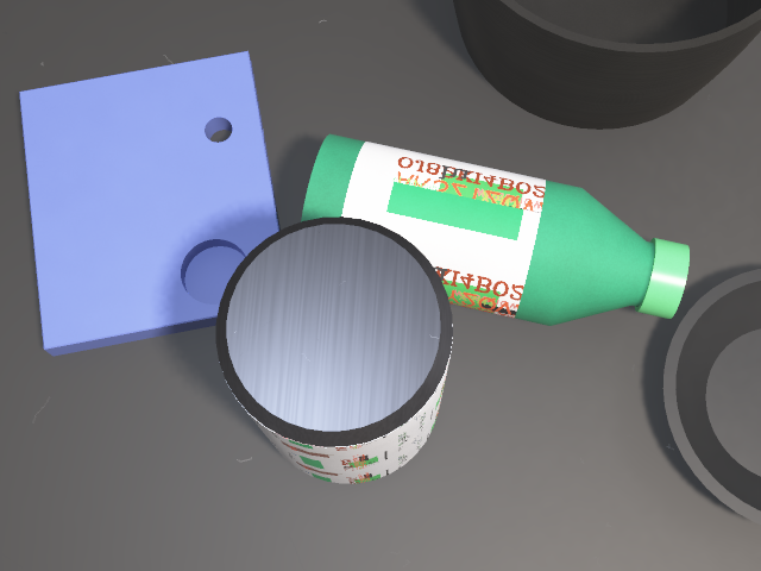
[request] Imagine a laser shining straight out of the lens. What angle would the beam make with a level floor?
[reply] 73 degrees
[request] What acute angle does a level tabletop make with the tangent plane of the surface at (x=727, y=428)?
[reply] 0 degrees
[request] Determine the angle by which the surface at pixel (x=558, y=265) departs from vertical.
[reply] 63 degrees
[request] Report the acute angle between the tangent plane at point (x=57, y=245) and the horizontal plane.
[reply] 0 degrees
